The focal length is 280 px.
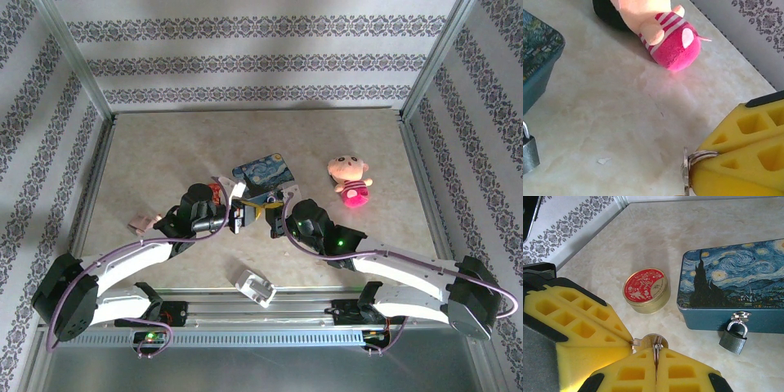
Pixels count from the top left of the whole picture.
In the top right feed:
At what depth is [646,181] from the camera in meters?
0.304

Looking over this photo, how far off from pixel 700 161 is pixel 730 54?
52.2cm

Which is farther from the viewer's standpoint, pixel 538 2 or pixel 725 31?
pixel 725 31

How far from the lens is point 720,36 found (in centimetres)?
61.0

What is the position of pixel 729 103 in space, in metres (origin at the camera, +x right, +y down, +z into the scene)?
(0.134, 0.009, 0.474)

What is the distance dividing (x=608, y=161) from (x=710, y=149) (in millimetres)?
214

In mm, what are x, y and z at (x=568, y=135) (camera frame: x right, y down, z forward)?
(-87, 39, 294)

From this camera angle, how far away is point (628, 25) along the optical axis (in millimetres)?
405

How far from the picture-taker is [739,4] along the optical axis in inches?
25.49

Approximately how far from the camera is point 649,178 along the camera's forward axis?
12.13 inches

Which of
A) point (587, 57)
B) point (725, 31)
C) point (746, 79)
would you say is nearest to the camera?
point (587, 57)

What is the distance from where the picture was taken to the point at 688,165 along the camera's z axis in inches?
3.96

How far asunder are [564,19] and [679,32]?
0.514 feet

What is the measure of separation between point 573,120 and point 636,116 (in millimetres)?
78

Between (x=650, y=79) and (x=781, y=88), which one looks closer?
(x=650, y=79)

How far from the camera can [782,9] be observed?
1.955 ft

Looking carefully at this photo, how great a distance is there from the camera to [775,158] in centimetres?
9.4
